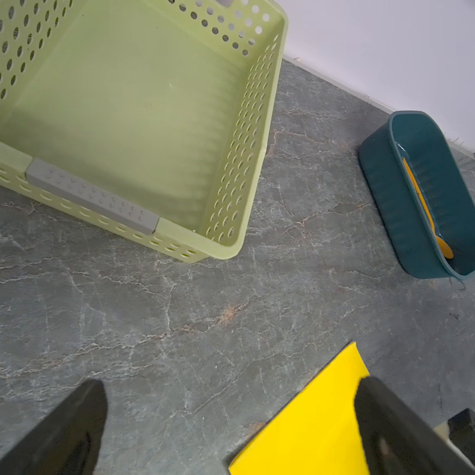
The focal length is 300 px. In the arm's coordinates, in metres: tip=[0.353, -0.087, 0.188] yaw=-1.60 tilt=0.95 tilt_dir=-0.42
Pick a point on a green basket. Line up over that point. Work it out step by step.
Green basket: pixel (96, 93)
Where the gripper would land: (121, 376)
Error right in the image ≈ -0.054 m
Error up in the image ≈ 0.237 m
Image right, in the arm's axes = (cos(yaw), sin(yaw)) = (cos(-1.60), sin(-1.60)) = (-0.029, -1.000)
Image up, in the arm's axes = (-sin(yaw), cos(yaw)) = (1.000, -0.029)
Move = error right × image right + error up × image up = -0.054 × (-0.029, -1.000) + 0.237 × (1.000, -0.029) = (0.239, 0.047) m
Target = tip + move = (0.353, -0.087) + (0.239, 0.047) = (0.592, -0.040) m
Distance to move = √(0.239² + 0.047²) = 0.244 m
Lined up to begin with (within 0.02 m)? 0.244 ≥ 0.02, so no
